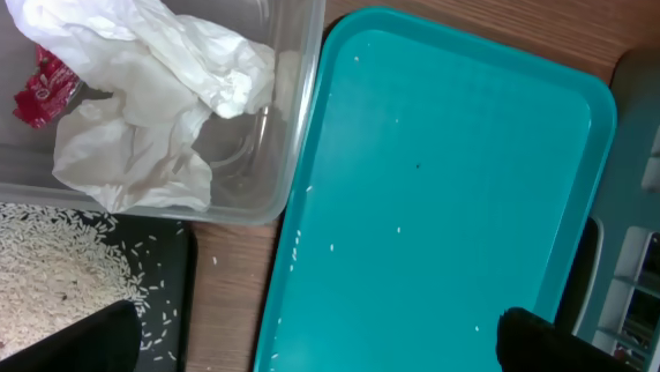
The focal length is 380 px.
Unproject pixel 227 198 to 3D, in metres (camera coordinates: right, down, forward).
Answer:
(-0.064, 0.008, 0.233)

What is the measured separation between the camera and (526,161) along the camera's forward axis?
36.7 centimetres

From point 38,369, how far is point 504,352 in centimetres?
9.9

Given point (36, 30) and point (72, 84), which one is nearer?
point (36, 30)

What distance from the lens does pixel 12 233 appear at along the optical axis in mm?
270

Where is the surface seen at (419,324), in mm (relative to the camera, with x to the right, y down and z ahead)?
(88, 136, 371)

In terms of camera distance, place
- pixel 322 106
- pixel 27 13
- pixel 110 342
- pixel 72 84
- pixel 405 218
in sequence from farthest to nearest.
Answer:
1. pixel 405 218
2. pixel 322 106
3. pixel 72 84
4. pixel 27 13
5. pixel 110 342

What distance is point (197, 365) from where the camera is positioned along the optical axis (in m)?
0.33

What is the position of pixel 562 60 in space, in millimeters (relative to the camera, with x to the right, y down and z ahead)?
(222, -119, 361)

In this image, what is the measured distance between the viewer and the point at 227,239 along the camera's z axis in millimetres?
315

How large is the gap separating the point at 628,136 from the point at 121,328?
43.5 cm

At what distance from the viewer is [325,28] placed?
11.86 inches

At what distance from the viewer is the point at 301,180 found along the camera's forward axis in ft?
1.03

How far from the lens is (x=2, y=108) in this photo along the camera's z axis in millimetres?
253

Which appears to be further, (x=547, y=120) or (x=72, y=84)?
(x=547, y=120)

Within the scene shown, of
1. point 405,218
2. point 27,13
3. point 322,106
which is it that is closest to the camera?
point 27,13

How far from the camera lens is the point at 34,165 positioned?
0.26m

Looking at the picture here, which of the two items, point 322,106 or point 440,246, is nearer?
point 322,106

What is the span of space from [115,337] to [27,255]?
26.4cm

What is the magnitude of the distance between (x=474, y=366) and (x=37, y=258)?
418 millimetres

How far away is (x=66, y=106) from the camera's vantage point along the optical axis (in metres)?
0.25

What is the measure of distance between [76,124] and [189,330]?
19.6cm

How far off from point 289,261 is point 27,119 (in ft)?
0.71
